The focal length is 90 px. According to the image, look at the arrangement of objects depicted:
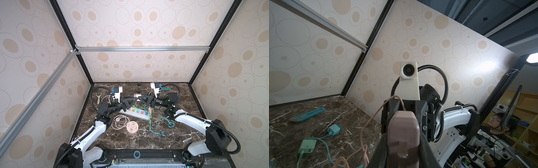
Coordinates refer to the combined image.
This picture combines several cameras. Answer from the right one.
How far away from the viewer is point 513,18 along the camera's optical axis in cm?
160.1

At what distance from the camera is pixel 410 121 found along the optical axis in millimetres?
82

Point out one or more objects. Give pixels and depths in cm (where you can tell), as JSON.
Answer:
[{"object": "block", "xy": [403, 131], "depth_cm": 7.9}, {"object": "pink cable", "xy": [361, 138]}]

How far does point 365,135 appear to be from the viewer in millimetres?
569

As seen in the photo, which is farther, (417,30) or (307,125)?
(417,30)

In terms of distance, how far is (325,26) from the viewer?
437 millimetres

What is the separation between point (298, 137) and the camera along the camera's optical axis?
37.3cm

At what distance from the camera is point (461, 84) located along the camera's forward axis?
71.6 cm

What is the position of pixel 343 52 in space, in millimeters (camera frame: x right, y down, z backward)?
(-401, -200, -641)

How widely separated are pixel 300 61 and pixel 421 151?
0.655 m

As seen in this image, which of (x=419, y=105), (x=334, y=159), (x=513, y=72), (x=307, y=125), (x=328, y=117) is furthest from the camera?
(x=513, y=72)

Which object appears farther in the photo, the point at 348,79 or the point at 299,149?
the point at 348,79

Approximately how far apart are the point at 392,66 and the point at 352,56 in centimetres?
31.8

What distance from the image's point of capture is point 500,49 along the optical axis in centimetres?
66.5

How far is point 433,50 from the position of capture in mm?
734

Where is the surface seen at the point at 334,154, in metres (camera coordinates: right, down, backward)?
(-0.282, 0.275, -0.388)

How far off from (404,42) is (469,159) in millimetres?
1059

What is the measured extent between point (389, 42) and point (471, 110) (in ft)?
2.312
